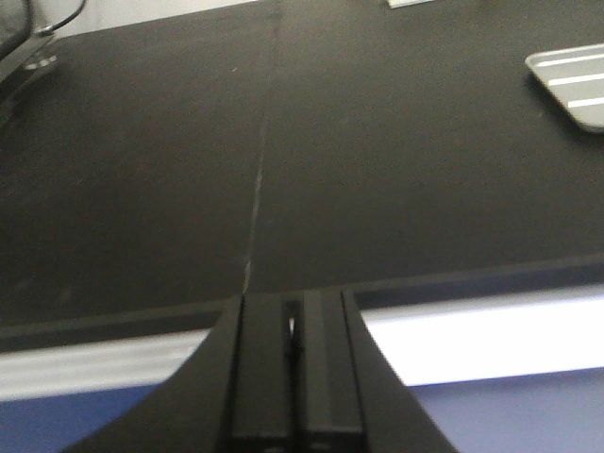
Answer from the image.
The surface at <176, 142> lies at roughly 19 inches from the camera.
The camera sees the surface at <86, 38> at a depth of 34 inches.
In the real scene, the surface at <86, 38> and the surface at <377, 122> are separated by 26 inches, point to point.
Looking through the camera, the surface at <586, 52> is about 18 inches away.
